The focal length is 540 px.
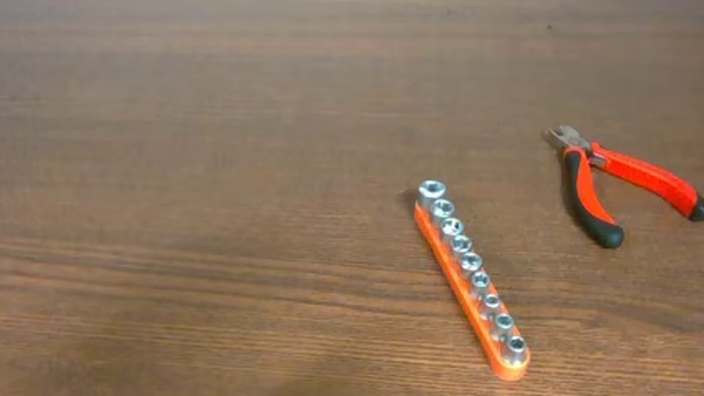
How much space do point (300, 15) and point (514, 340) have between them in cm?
41.2

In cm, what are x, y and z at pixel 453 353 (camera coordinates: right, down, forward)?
(4.8, 7.5, 25.3)

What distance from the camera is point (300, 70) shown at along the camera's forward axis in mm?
463

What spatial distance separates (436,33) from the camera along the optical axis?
1.647ft

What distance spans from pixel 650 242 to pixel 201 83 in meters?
0.354

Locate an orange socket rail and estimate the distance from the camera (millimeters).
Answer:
(469, 282), 266 millimeters

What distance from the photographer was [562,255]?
0.969 feet

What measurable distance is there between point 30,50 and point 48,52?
0.059 feet

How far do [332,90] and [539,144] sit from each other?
166 millimetres

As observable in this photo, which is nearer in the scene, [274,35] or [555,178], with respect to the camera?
[555,178]

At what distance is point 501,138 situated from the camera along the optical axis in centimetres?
37.9

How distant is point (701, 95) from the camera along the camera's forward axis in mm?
410

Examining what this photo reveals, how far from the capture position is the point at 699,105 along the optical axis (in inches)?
15.75

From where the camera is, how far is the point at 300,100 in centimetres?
42.9

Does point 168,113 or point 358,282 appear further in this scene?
point 168,113

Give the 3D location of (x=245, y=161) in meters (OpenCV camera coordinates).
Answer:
(-0.072, -0.024, 0.373)

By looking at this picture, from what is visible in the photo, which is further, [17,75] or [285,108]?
[17,75]

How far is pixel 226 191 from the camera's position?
0.350 metres
